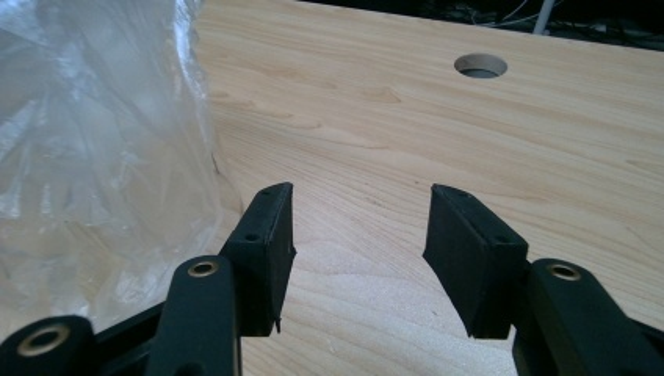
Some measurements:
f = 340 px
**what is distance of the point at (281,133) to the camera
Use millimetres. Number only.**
298

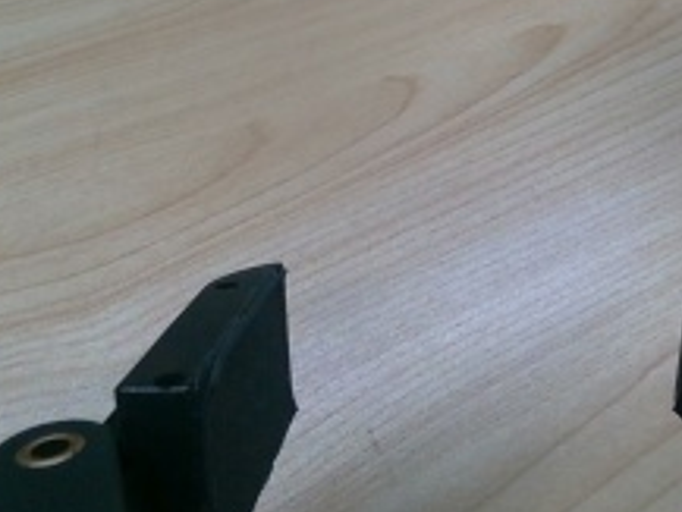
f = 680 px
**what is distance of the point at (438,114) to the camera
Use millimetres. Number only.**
179

